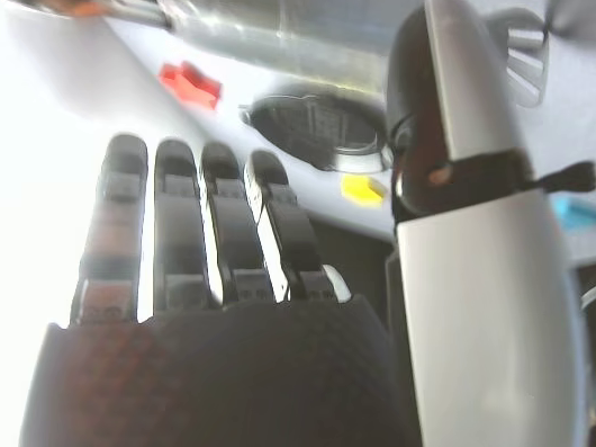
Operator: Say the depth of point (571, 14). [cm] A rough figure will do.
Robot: Estimated at 17 cm.
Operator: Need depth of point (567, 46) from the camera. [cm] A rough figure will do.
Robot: Around 19 cm.
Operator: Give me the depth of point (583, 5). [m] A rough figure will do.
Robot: 0.17 m or so.
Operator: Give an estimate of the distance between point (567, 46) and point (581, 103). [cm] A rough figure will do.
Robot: The distance is about 6 cm.
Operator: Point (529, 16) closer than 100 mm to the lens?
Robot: No.
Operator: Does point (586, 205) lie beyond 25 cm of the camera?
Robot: Yes.
